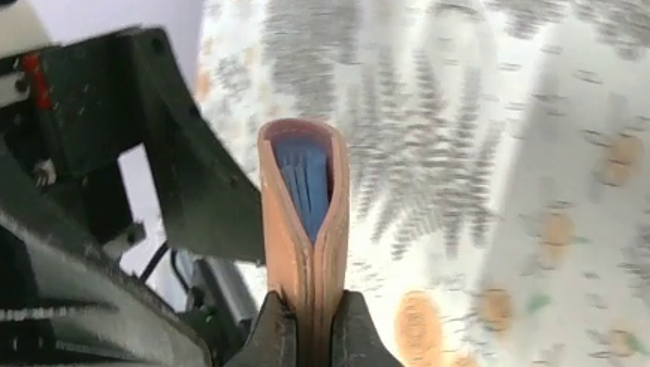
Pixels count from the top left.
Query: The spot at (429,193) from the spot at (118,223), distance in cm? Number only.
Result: 14.0
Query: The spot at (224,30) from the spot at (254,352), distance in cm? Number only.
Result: 51.7
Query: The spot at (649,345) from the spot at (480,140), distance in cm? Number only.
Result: 10.2
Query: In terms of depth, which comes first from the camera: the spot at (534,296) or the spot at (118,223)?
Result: spot at (534,296)
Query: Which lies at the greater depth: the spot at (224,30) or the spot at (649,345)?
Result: spot at (224,30)
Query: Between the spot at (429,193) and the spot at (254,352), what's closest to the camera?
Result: spot at (254,352)
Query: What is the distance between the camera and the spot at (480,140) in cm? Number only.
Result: 25.6
